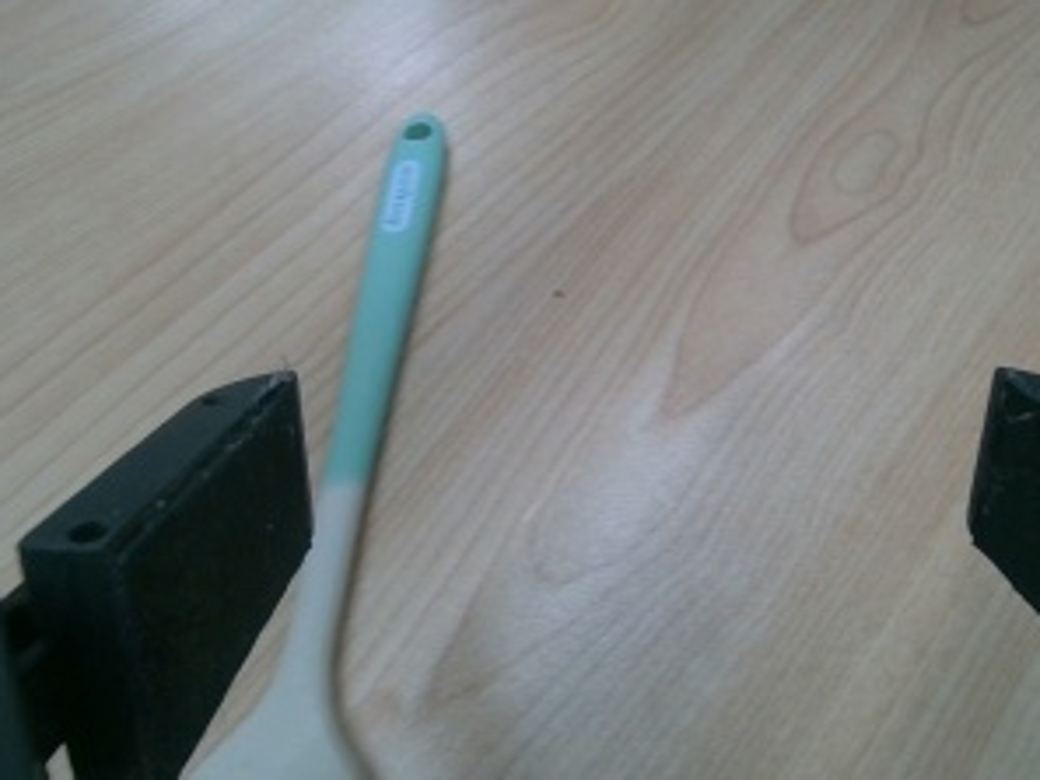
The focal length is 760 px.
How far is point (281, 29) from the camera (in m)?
0.242
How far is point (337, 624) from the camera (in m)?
0.138
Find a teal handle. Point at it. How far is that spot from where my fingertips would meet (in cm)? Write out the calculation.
Where the fingertips would meet: pixel (627, 404), depth ≈ 11.2 cm
Teal handle: pixel (414, 162), depth ≈ 19.4 cm
Forward = object depth − fingertip depth = 19.4 − 11.2 = 8.2 cm
Right of the fingertips ≈ -4.6 cm
Down from the fingertips ≈ -5.7 cm
Straight-line distance = √(forward² + right² + down²) = √(8.2² + (-4.6)² + (-5.7)²) = 11.0 cm
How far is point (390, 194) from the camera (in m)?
0.189
